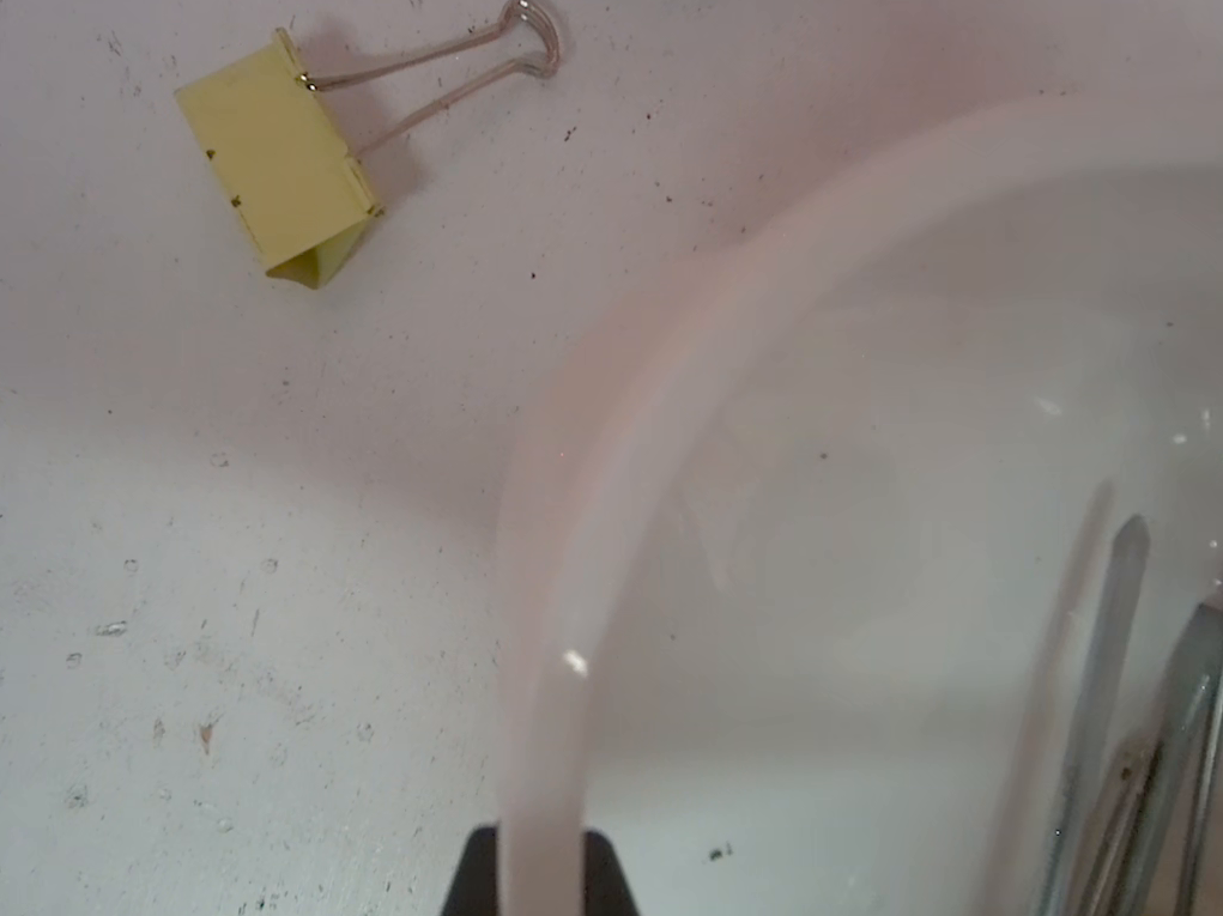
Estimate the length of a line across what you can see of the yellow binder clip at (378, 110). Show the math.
Actual size ≈ 10.0 cm
Edges: (229, 200), (546, 9)
Apparent size = √((546 − 229)² + (200 − 9)²) = 370 px
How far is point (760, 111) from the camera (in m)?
0.220
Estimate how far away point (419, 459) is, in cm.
20.9
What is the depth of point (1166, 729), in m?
0.161
